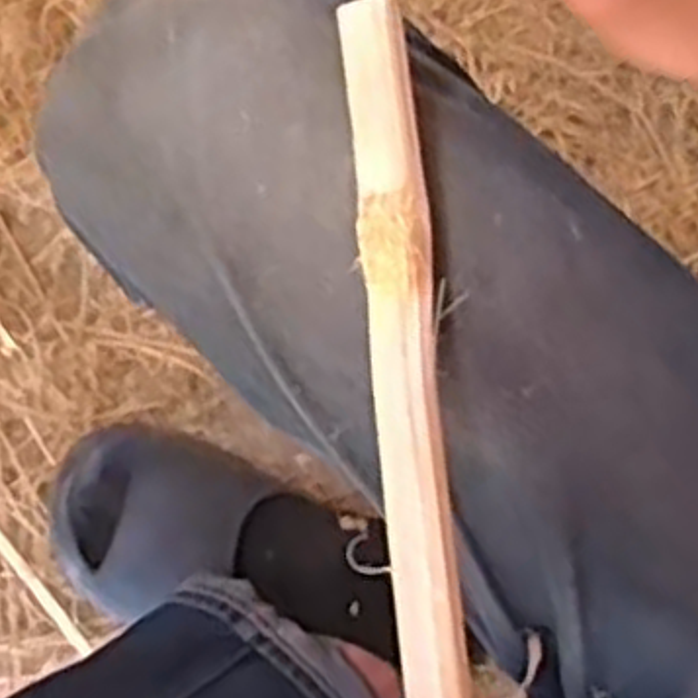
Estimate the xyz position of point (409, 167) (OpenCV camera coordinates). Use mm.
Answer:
(18, -55, 367)

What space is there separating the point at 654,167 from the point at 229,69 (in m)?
0.525

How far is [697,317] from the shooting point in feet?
1.389

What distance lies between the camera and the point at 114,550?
799 millimetres

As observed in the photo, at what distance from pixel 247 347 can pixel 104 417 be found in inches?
18.38

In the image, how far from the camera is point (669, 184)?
0.833 metres

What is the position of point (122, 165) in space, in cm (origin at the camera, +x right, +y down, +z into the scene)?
(-7.0, -5.8, 38.5)

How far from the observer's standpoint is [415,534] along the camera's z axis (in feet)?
1.220

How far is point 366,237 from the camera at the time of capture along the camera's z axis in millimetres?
372

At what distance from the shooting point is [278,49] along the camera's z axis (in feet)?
1.233

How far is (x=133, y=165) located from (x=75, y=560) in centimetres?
46.6

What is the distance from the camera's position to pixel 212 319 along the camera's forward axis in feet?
1.302

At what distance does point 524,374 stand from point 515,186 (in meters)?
0.062

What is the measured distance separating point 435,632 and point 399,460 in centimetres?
5.1

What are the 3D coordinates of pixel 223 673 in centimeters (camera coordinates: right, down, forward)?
(-6.0, 15.7, 62.3)

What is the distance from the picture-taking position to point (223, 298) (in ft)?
1.281

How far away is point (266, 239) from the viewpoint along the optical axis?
0.380 meters

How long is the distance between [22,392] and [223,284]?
1.630 feet
